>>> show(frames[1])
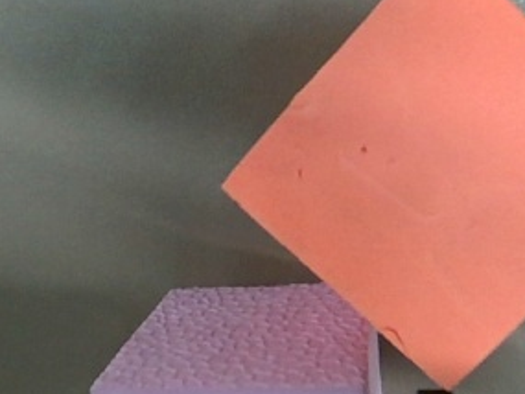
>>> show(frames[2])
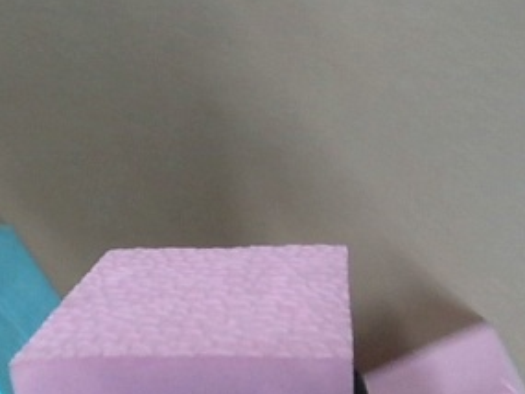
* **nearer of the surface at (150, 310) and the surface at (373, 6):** the surface at (150, 310)
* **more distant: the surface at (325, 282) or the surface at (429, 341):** the surface at (429, 341)
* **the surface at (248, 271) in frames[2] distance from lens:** 16cm
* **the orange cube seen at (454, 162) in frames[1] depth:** 12cm
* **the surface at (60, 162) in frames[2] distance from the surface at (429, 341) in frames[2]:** 15cm
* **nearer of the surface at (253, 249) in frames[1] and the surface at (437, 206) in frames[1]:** the surface at (437, 206) in frames[1]
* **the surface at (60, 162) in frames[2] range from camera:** 28cm
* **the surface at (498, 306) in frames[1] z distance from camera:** 12cm
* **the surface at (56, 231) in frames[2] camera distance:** 28cm
